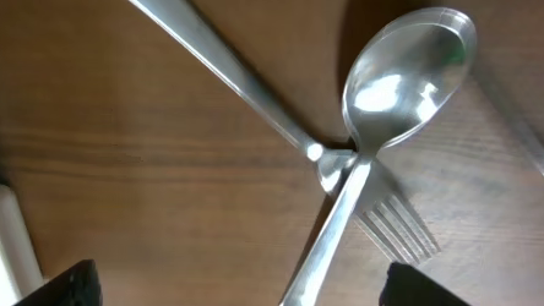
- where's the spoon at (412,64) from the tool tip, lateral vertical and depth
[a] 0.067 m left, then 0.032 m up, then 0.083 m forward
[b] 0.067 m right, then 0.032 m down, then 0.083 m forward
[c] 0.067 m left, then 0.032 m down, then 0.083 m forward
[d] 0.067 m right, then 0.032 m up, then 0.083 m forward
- d
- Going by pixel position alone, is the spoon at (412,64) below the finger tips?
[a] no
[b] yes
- a
